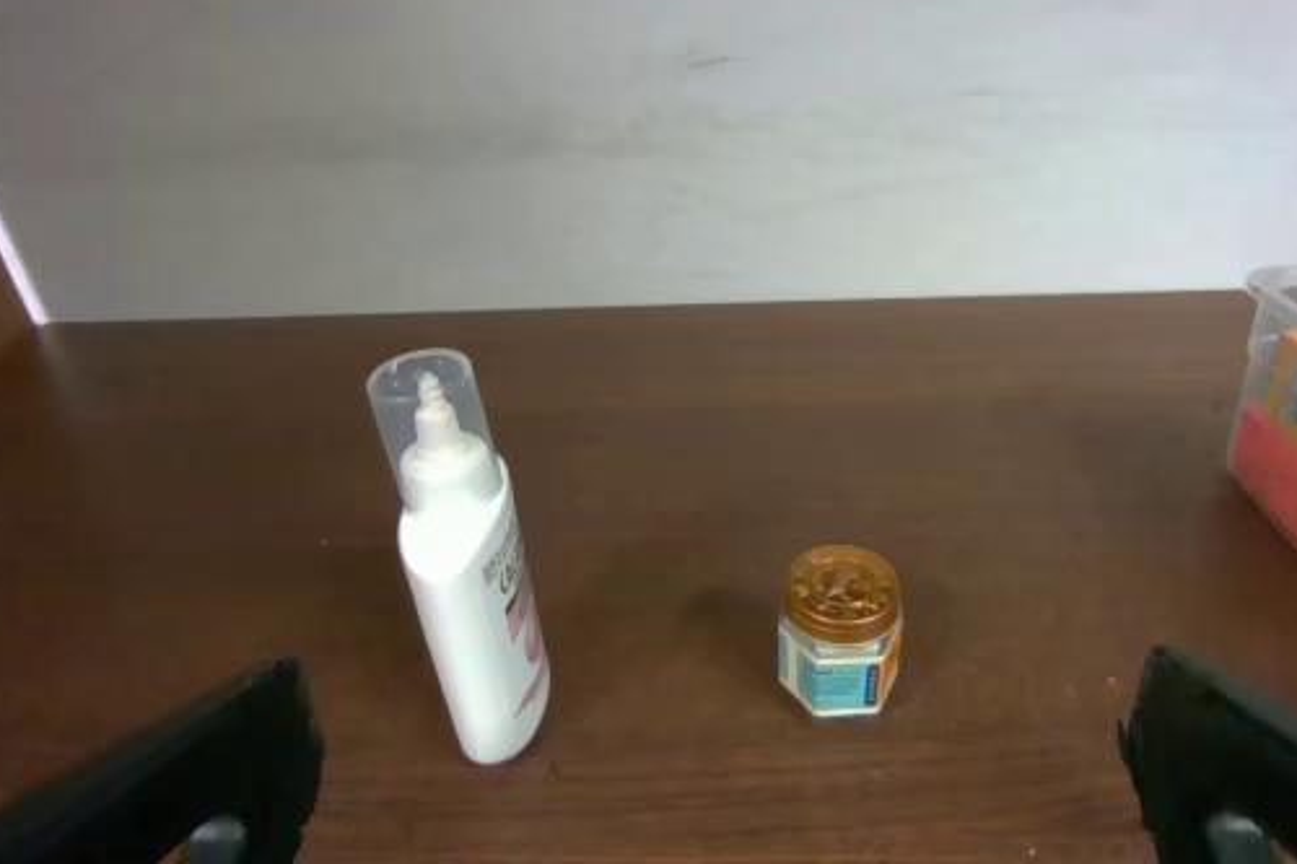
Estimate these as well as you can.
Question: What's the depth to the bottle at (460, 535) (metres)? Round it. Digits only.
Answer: 0.24

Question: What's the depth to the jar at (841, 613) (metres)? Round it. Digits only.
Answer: 0.28

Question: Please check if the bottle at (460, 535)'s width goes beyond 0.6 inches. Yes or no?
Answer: Yes

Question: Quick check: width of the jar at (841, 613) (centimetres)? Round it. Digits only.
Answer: 4

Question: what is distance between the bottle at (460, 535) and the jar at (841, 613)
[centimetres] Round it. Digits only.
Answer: 12

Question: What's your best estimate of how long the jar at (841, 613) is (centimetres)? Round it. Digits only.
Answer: 6

